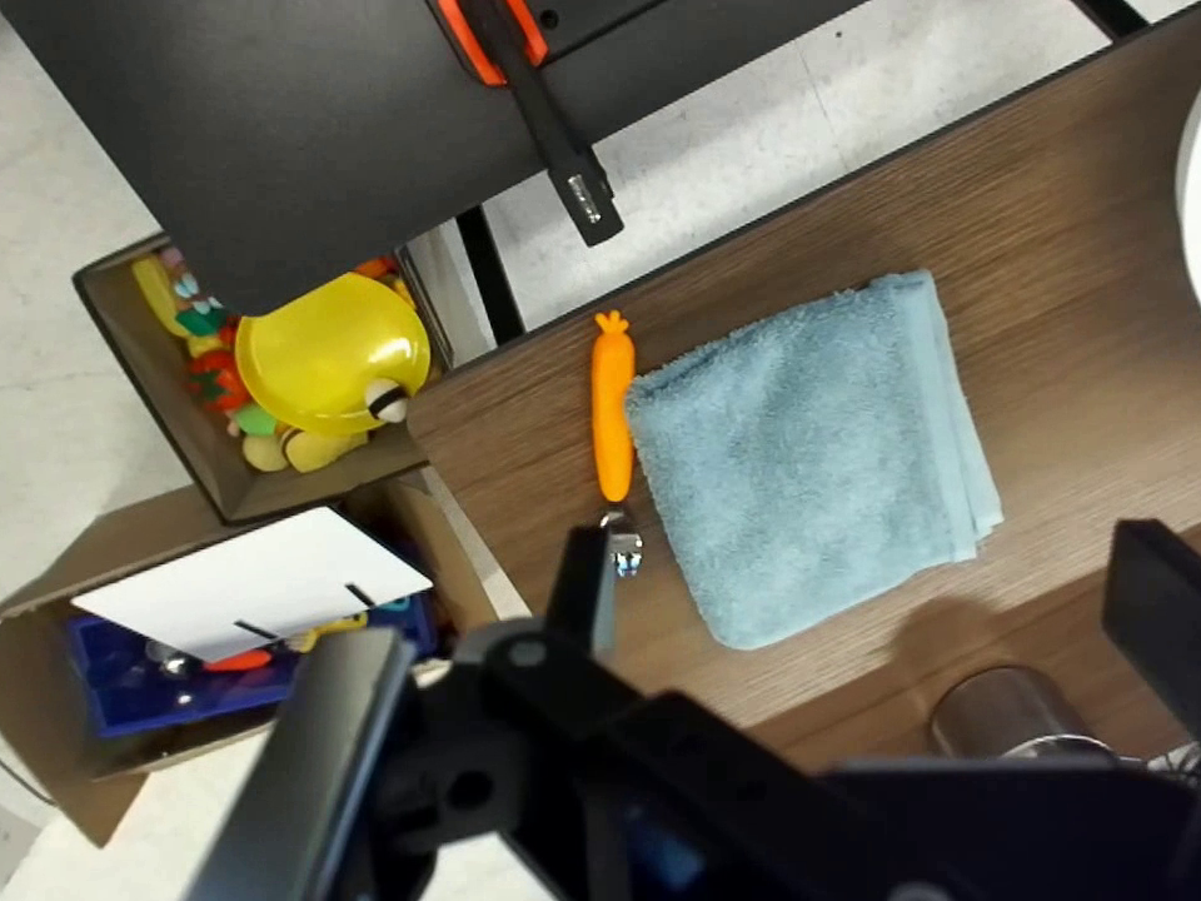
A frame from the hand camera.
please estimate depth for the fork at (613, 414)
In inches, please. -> About 17.2 in.
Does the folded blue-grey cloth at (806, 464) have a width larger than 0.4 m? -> no
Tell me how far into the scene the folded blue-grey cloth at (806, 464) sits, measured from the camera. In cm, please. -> 45.4 cm or so.
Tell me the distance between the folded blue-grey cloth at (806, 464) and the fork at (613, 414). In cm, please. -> The distance is about 9.8 cm.
